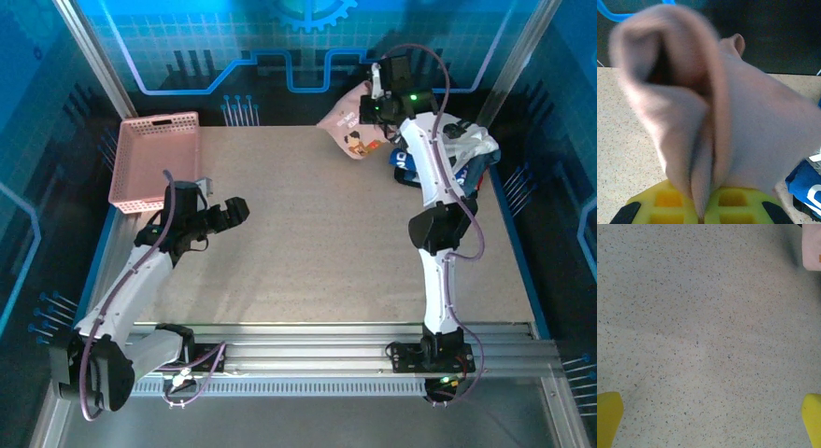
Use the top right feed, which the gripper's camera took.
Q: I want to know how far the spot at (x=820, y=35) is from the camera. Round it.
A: From the viewpoint of this photo, the spot at (x=820, y=35) is 29 cm away.
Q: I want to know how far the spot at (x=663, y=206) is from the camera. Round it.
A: From the viewpoint of this photo, the spot at (x=663, y=206) is 7 cm away.
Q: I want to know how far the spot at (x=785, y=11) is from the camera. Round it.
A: From the viewpoint of this photo, the spot at (x=785, y=11) is 26 cm away.
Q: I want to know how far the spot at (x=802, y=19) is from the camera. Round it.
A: From the viewpoint of this photo, the spot at (x=802, y=19) is 27 cm away.
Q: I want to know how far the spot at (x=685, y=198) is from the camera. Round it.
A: From the viewpoint of this photo, the spot at (x=685, y=198) is 7 cm away.
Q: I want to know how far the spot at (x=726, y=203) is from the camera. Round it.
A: From the viewpoint of this photo, the spot at (x=726, y=203) is 7 cm away.
